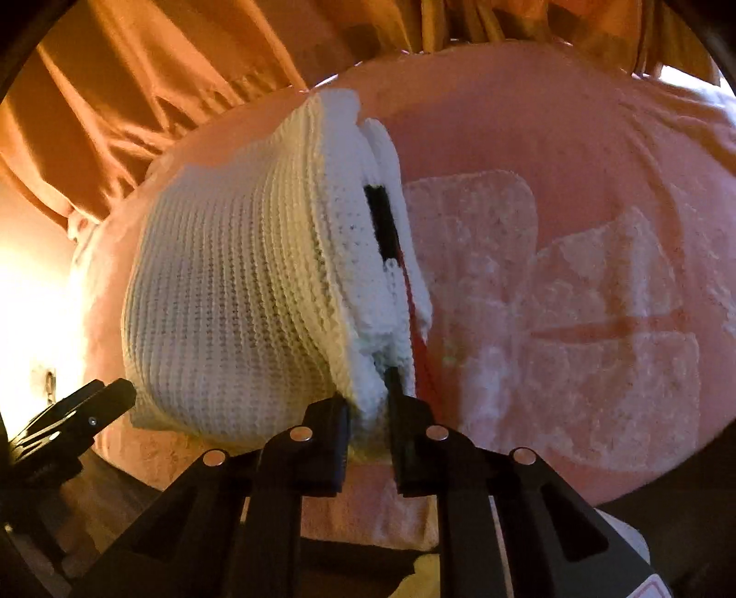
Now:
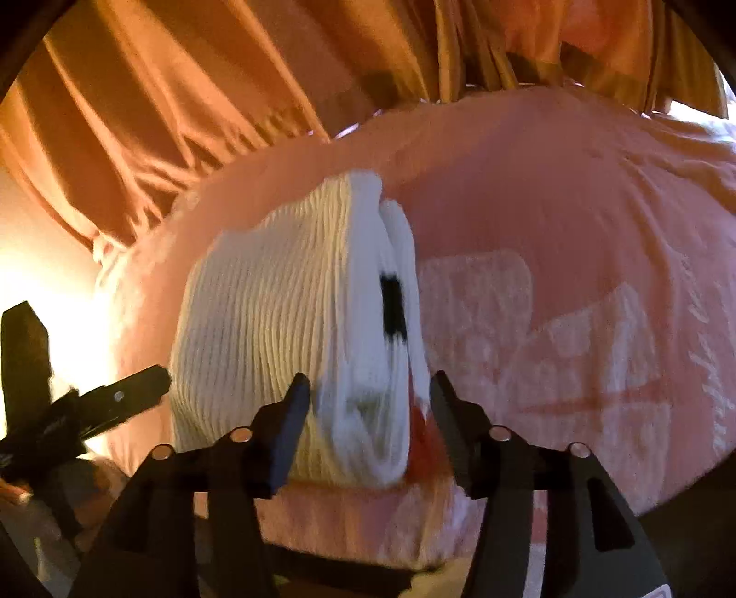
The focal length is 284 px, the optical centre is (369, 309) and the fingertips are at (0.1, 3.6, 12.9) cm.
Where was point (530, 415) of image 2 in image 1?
[550, 341]
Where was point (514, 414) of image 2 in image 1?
[531, 339]
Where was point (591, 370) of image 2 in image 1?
[612, 291]
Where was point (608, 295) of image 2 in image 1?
[619, 217]
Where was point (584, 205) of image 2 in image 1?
[582, 138]
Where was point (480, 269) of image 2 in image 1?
[475, 187]
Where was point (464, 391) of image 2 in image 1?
[470, 312]
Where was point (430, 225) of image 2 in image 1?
[417, 150]
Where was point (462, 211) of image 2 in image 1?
[451, 137]
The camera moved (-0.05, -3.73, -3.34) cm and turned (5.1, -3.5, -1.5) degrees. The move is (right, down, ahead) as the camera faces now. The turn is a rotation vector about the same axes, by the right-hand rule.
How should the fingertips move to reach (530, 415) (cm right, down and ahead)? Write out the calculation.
In image 1: (550, 341)
Lens distortion: significant, but it mostly cancels in the depth
Without the rotation = (550, 341) rotated by (-5.1, 3.5, 1.5) degrees = (577, 374)
Parallax in x = 577 - 530 = 47 px
Pixels from centre = 577 - 369 = 208 px
Depth = (focal length × move right - pixels from centre × move ahead) / parallax = (284 × (-0.05) - 208 × (-3.34)) / 47 = (-14.2 - (-694.72)) / 47 = 680.52 / 47 = 14.5 cm
Right of the camera ≈ 9.9 cm
Down from the camera ≈ 6.5 cm
From the fingertips = (right, down, depth) - fingertips = (9.9, 6.5, 14.5) - (0.1, 3.6, 12.9) = (9.8, 2.9, 1.6) cm
Would the fingertips close on that exact spot? no
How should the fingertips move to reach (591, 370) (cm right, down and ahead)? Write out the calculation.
In image 1: (612, 291)
Lens distortion: too large to triangulate
Estimated depth ≈ 14.7 cm
Right of the camera ≈ 15.2 cm
Down from the camera ≈ 4.1 cm
From the fingertips = (right, down, depth) - fingertips = (15.2, 4.1, 14.7) - (0.1, 3.6, 12.9) = (15.1, 0.5, 1.8) cm
Would the fingertips close on that exact spot? no
